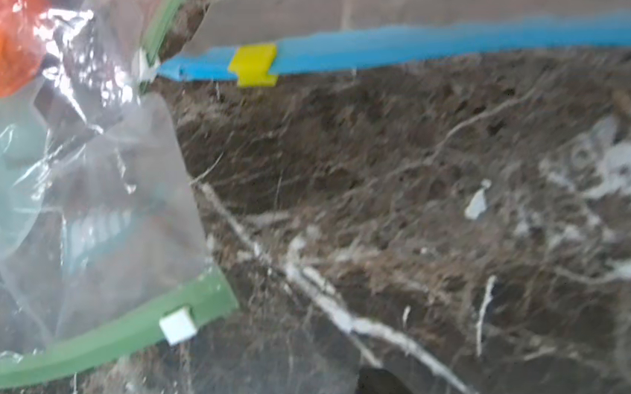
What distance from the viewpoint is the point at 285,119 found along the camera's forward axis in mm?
238

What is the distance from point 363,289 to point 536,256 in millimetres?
62

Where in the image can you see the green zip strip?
(46,367)

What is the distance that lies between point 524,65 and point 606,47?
0.026 meters

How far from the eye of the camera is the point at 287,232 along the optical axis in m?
0.236

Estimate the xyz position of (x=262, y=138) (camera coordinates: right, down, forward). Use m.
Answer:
(-0.025, -0.025, 0.239)

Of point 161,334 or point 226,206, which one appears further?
point 226,206

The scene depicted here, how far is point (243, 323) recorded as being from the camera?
23.7cm

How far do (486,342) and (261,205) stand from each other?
96mm

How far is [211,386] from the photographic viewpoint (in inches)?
9.36

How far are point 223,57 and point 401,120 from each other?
8.4cm

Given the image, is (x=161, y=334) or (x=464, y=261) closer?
(x=161, y=334)

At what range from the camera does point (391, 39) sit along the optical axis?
23.2 centimetres

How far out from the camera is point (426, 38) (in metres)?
0.231

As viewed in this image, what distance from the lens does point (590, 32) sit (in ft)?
0.729

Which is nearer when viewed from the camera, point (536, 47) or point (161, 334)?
point (161, 334)

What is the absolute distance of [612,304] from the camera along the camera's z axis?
8.61 inches

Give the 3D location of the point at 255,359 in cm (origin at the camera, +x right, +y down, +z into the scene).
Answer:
(-2.9, 6.6, 23.5)
